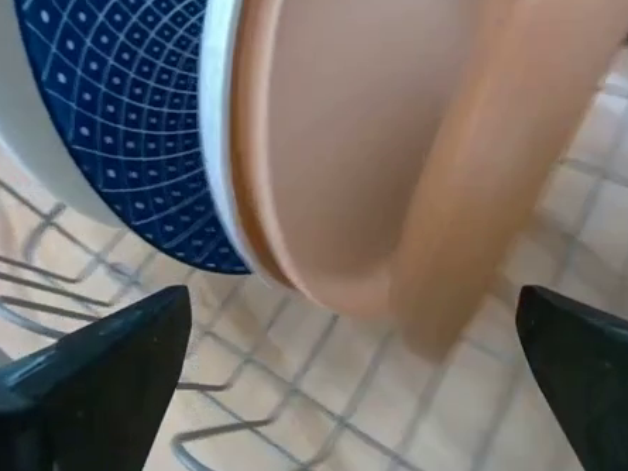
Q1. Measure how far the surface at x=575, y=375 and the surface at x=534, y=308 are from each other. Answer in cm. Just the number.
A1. 1.8

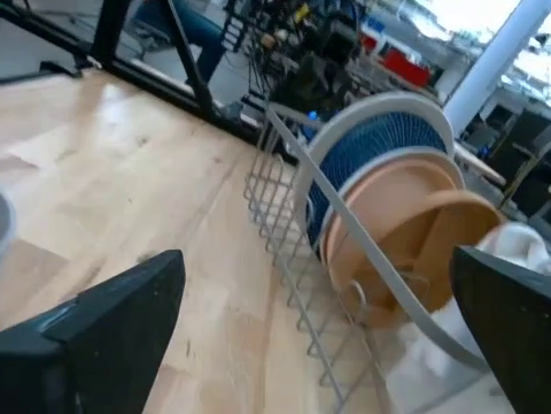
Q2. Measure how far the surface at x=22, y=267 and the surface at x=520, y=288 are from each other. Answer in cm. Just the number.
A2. 32.1

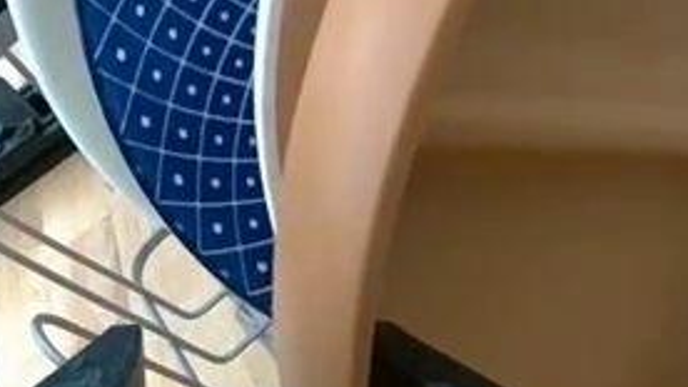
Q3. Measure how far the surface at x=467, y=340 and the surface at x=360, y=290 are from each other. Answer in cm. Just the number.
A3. 4.0

